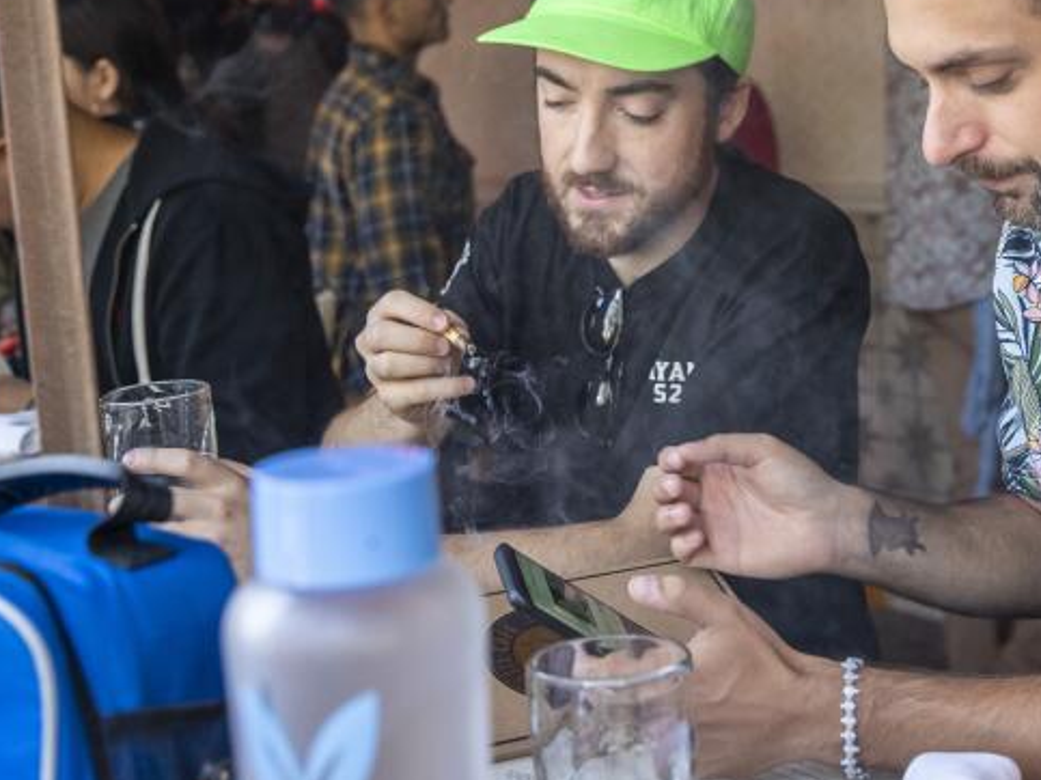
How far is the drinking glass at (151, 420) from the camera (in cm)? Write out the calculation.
Edge pixels: (101, 421), (215, 422)
True span: about 11.6 cm
Span in the image = sqrt((215 - 101)^2 + (422 - 421)^2) = 114 px
Focal length: about 1820 px
Distance from the camera = focal length * true span / span in the image = 1820 * 11.6 / 114 = 185.2 cm
